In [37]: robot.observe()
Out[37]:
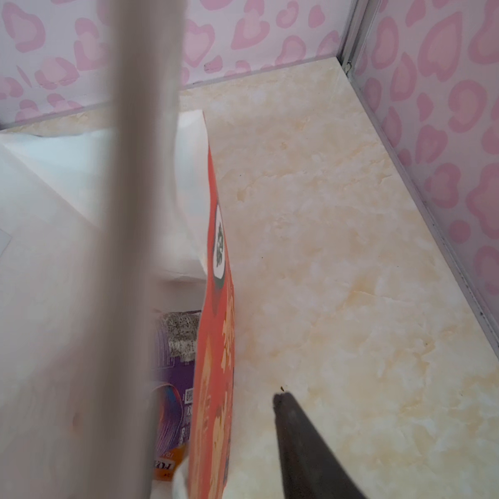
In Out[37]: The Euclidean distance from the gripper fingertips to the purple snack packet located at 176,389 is 17.7 cm.
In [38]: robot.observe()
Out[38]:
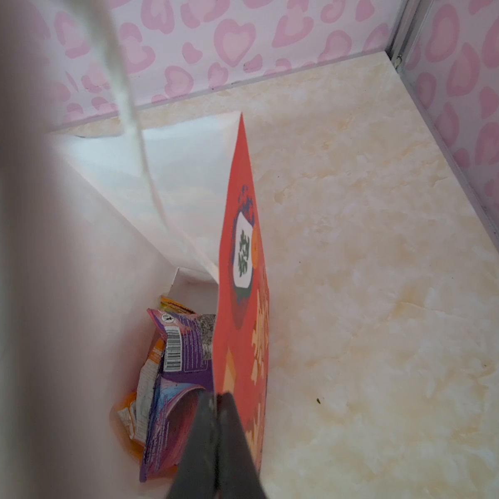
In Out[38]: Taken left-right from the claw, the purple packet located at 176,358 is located 2.8 cm to the left.
